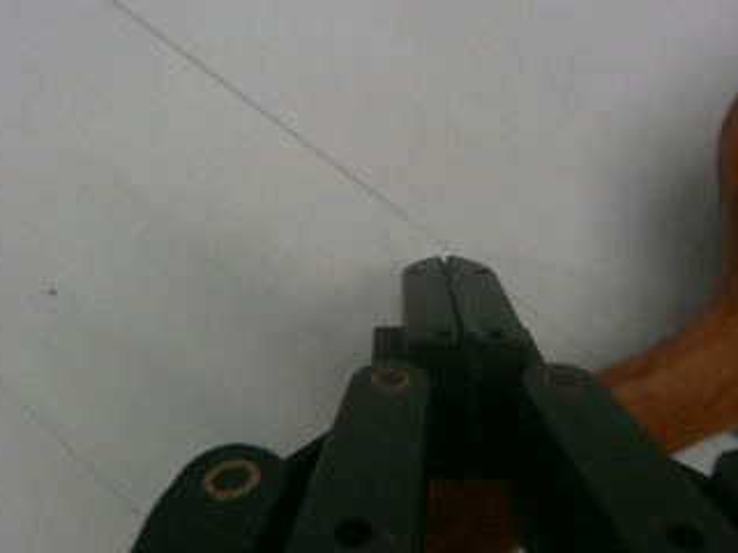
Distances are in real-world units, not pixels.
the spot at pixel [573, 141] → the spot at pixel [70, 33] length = 13.0 cm.
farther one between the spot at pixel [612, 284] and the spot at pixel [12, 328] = The spot at pixel [12, 328].
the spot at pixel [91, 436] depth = 12.3 cm.
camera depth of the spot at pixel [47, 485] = 12.4 cm.
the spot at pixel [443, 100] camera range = 11.7 cm.
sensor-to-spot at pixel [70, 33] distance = 13.4 cm.
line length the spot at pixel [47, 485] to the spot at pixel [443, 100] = 13.2 cm.
